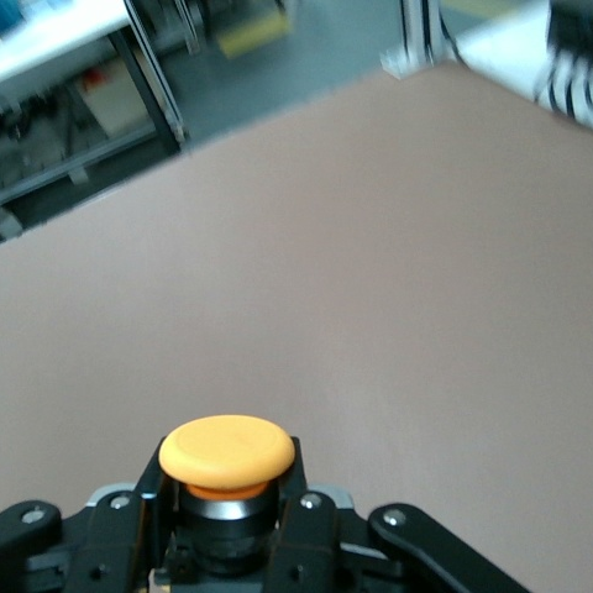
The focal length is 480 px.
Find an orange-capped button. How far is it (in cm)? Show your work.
Position in the image: (214, 454)
Edge pixels: (159, 461), (294, 451)
Size in the image = sqrt((294 - 159)^2 + (461 - 451)^2) = 135 px
Real size ≈ 3.8 cm
Depth = focal length * real size / size in the image = 480 * 3.8 / 135 = 13.5 cm
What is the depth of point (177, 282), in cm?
48.4
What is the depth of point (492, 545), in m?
0.259
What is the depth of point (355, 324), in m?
0.383
